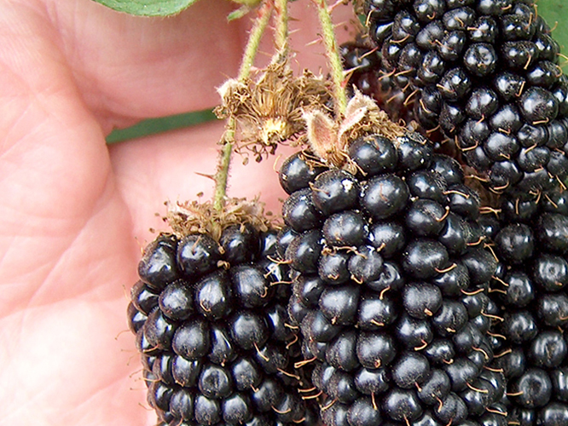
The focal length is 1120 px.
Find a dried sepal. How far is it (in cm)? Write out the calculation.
Position in the image: (270, 105)
Edges: (222, 118), (323, 79)
Size in pixels = √((323 − 222)² + (118 − 79)²) = 108 px
True size ≈ 1.5 cm
Distance from the camera = focal length × true size ÷ size in pixels = 1120 × 1.5 ÷ 108 = 15.6 cm
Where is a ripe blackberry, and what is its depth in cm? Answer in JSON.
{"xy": [401, 330], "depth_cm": 14.2}
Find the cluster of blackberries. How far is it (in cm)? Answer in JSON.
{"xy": [399, 287], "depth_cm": 14.2}
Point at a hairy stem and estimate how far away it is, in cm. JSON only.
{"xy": [232, 120], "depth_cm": 15.6}
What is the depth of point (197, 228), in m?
0.161
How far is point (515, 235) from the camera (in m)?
0.157
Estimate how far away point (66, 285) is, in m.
0.195
